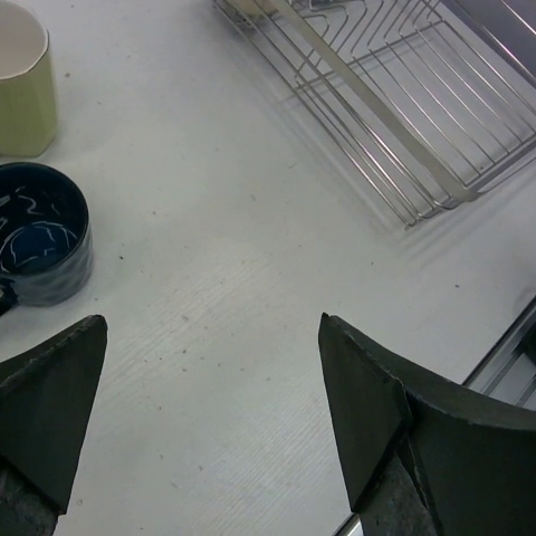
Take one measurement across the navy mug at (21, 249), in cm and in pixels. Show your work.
Actual size ≈ 10.4 cm
Endpoints: (20, 163), (22, 303)
Size in pixels = √((22 − 20)² + (303 − 163)²) = 140 px
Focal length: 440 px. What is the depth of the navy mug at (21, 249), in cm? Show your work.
Distance from the camera = focal length × actual size / size in pixels = 440 × 10.4 / 140 = 32.7 cm
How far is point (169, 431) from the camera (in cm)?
34.7
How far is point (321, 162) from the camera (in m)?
0.476
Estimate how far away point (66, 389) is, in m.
0.122
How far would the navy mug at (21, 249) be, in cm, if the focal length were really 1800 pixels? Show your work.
Distance from the camera = focal length × actual size / size in pixels = 1800 × 10.4 / 140 = 133.7 cm
